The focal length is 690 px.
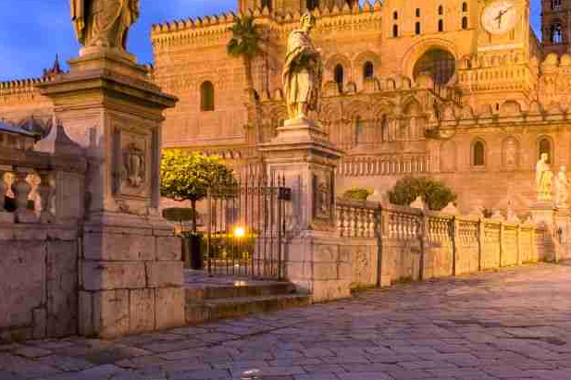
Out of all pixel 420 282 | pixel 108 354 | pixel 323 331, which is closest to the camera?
pixel 108 354

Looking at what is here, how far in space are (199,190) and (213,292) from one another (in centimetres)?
1213

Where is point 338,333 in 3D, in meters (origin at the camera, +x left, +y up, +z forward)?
(-0.55, -1.44, 7.08)

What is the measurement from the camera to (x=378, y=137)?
46084 millimetres

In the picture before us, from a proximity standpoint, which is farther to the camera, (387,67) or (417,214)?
(387,67)

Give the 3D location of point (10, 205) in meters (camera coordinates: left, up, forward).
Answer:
(2.38, -0.12, 6.42)

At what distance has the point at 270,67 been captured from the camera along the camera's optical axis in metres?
58.5

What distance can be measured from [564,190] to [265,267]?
2292cm

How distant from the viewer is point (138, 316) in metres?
7.01

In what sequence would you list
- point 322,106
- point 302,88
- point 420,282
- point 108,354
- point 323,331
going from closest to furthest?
point 108,354 < point 323,331 < point 302,88 < point 420,282 < point 322,106

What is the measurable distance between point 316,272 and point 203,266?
4.16 metres

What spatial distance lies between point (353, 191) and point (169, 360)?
3150cm

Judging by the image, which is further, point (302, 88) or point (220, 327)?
point (302, 88)

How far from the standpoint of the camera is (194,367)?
5.41 m

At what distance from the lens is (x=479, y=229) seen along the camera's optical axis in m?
18.6

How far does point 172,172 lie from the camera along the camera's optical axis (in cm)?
2119

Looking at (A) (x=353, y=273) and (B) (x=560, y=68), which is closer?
(A) (x=353, y=273)

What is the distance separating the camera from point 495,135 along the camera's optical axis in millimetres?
40887

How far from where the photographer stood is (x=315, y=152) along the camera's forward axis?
10093mm

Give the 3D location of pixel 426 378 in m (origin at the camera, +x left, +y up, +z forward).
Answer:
(-1.00, -1.33, 4.89)

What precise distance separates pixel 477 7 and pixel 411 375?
1931 inches

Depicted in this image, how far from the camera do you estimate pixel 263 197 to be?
10.3 meters

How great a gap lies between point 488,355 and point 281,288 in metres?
4.37
